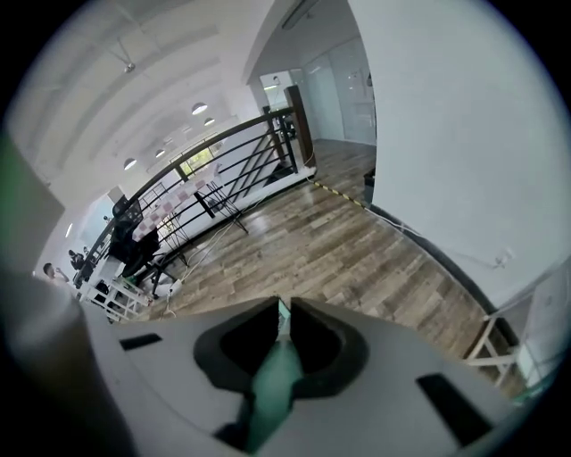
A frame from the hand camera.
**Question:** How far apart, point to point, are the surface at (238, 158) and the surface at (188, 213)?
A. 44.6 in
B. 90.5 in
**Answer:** A

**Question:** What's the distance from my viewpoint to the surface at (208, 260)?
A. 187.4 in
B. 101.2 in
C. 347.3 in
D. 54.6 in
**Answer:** D

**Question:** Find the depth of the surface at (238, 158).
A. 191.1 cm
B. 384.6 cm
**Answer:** A

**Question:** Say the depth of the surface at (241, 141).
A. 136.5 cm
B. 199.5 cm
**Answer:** B

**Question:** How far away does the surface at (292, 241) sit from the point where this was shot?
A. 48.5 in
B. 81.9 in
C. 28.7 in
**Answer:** A

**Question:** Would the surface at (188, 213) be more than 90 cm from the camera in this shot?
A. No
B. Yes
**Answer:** B

